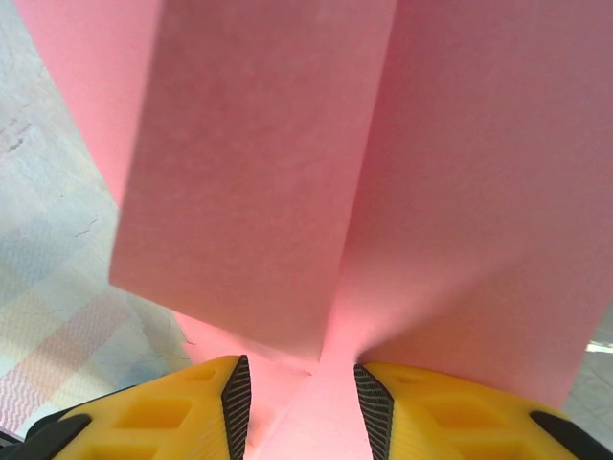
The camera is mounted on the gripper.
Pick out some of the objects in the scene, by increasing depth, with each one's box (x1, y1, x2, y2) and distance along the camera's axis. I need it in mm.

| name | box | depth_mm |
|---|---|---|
| pink paper sheet | [111, 0, 613, 460] | 62 |
| pink paper sheet | [13, 0, 163, 203] | 66 |
| plaid cloth | [0, 0, 190, 434] | 168 |

